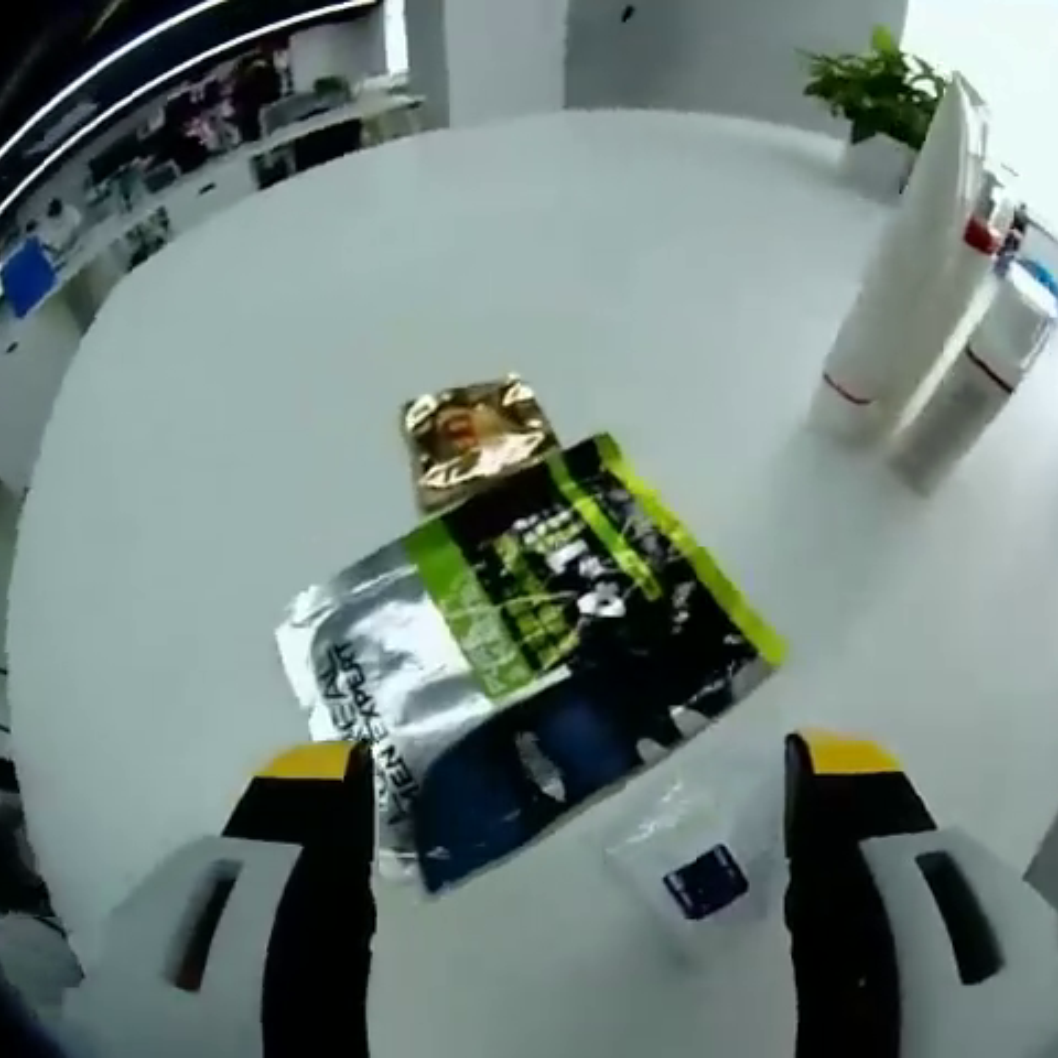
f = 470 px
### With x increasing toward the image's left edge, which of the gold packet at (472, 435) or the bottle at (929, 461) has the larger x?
the gold packet

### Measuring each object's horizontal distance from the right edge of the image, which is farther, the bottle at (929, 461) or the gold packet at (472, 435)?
the gold packet

